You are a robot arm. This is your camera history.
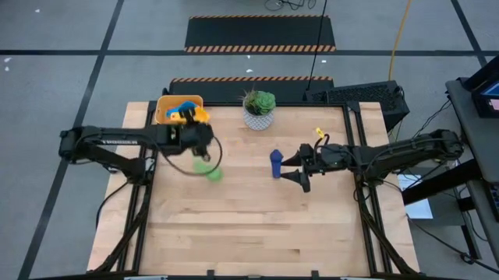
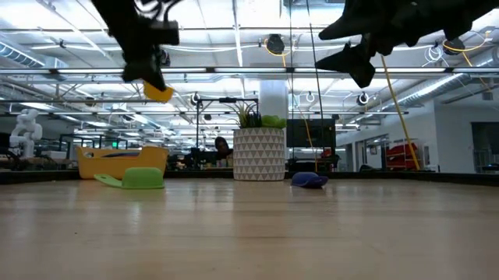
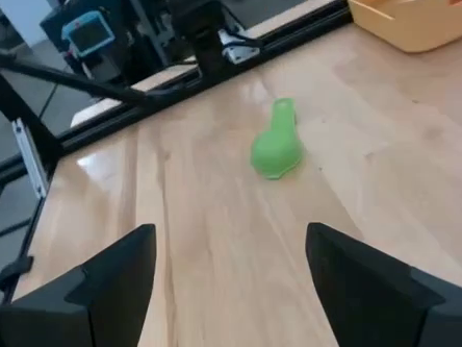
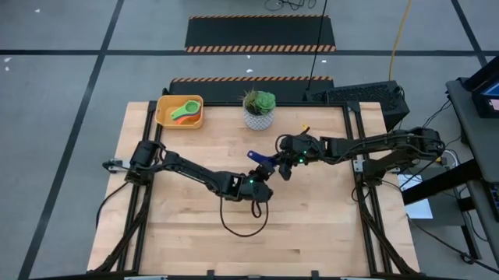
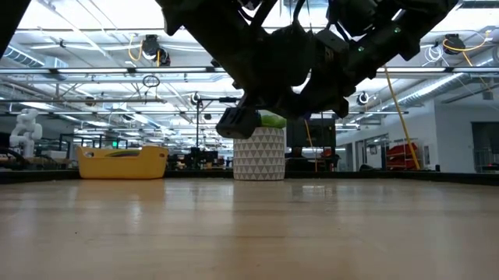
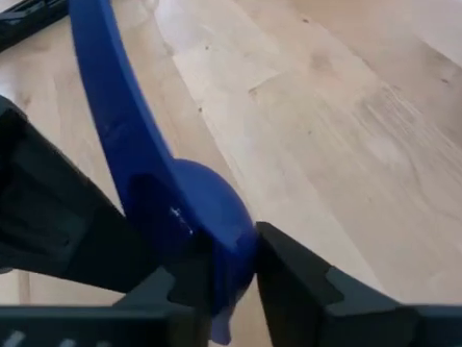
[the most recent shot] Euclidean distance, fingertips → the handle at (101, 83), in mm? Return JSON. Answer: {"result_mm": 60}
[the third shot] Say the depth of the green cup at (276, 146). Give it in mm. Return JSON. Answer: {"result_mm": 383}
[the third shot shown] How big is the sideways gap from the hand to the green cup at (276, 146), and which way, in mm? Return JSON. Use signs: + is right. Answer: {"right_mm": 79}
